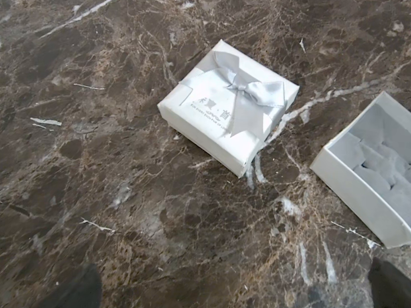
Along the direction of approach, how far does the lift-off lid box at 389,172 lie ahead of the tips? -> 3.4 in
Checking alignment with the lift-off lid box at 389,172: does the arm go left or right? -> right
